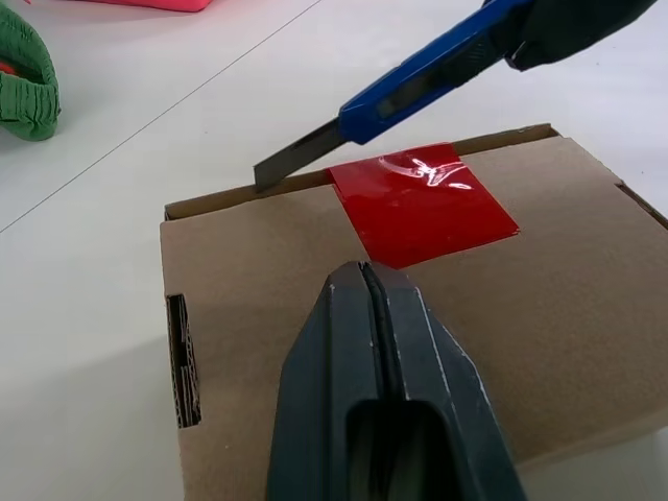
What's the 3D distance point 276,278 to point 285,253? around 0.4 inches
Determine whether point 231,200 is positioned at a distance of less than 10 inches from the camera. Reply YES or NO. YES
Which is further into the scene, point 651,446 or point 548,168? point 548,168
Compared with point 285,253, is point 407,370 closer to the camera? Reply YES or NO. YES
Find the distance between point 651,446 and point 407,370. around 4.2 inches
